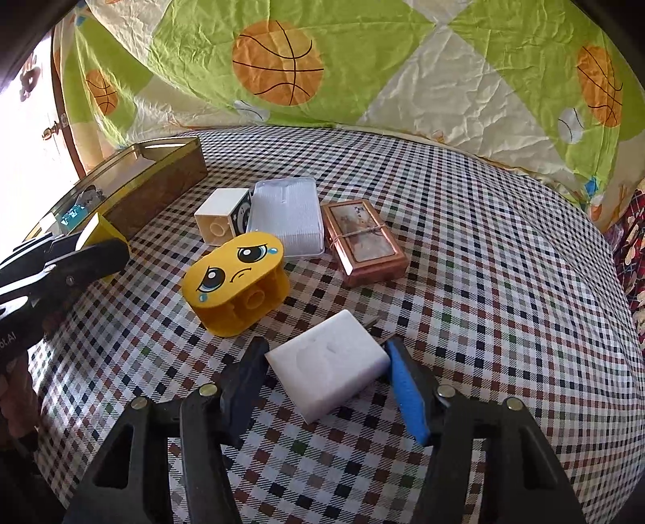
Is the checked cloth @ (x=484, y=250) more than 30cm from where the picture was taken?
no

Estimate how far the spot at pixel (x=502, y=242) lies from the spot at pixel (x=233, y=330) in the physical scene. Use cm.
23.7cm

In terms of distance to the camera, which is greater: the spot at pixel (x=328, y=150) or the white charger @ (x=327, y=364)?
the spot at pixel (x=328, y=150)

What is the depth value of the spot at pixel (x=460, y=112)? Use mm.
263mm

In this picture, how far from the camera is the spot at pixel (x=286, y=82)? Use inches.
11.5in

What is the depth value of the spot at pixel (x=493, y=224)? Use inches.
8.2in

